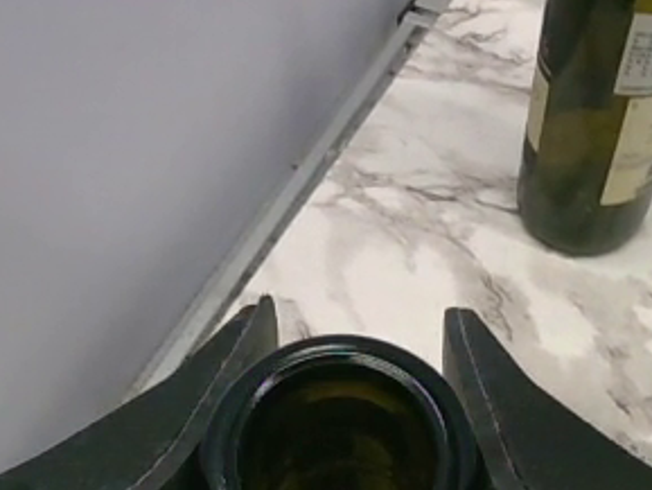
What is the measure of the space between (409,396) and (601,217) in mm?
373

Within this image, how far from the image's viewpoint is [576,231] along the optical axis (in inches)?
18.32

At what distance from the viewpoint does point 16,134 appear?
1.125 feet

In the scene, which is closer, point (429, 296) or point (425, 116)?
point (429, 296)

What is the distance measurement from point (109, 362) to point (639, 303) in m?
0.28

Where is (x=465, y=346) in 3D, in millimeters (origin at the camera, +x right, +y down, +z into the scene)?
(19, 14, 120)

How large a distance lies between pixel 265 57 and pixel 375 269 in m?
0.13

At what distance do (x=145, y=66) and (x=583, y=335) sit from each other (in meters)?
0.26

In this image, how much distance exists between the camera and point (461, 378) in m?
0.11

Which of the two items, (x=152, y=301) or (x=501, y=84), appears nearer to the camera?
(x=152, y=301)

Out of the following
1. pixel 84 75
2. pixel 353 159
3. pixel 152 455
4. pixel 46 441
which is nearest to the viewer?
pixel 152 455

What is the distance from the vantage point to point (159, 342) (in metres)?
0.50

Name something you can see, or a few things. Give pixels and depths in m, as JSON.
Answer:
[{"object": "purple wall", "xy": [10, 3], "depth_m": 0.317}]

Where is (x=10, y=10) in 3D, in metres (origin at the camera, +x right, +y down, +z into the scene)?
(-0.111, -0.083, 0.318)

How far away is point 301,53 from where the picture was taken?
1.763 ft

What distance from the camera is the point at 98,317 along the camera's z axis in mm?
439

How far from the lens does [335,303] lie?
47.9 centimetres

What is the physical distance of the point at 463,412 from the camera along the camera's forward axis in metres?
0.10
